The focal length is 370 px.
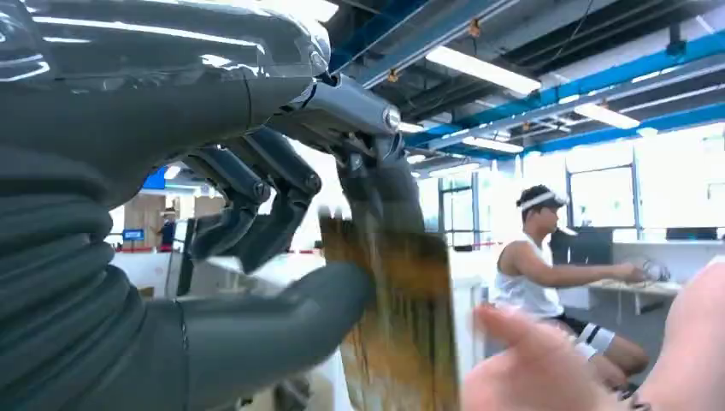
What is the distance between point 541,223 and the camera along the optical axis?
1.896 metres

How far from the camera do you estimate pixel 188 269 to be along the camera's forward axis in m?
1.029

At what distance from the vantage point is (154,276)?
1266 millimetres

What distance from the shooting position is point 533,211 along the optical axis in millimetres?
1907

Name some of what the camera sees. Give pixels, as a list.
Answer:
- card [398,318]
